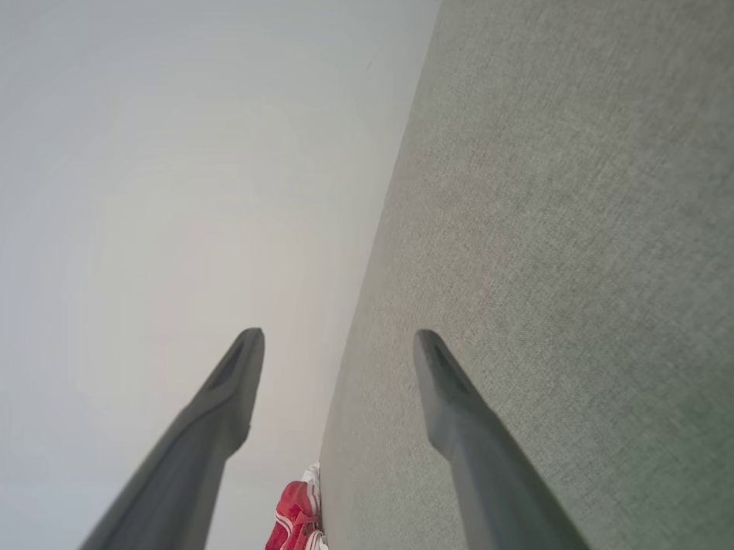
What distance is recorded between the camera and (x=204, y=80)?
1.485ft

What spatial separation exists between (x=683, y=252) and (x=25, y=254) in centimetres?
74.3

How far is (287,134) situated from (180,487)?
0.50 metres

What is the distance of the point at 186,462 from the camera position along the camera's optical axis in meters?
0.07

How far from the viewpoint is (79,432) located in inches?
29.05

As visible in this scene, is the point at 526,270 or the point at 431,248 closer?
the point at 526,270

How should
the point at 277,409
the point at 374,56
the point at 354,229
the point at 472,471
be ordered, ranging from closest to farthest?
the point at 472,471 → the point at 374,56 → the point at 354,229 → the point at 277,409

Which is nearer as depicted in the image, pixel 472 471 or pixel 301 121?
pixel 472 471

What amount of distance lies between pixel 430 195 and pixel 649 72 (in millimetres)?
147

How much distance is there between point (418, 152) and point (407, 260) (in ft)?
0.28

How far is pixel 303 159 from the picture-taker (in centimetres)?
52.7

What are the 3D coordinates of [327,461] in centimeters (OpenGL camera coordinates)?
(-5.8, -27.3, -55.1)

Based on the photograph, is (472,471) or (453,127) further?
(453,127)

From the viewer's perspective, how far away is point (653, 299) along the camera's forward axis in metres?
0.12

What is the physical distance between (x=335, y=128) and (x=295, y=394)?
53.0cm

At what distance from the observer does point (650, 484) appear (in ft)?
0.38

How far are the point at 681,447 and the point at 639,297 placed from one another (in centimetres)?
4.3

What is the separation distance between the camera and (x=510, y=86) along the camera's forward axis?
7.41 inches

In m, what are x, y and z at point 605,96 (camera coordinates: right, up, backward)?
(0.083, 0.063, -0.138)

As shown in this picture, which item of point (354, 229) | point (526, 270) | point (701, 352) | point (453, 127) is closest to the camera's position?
point (701, 352)

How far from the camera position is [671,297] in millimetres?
115

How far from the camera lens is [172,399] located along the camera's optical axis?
729mm

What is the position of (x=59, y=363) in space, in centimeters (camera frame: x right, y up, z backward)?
(-56.2, -16.3, -64.0)
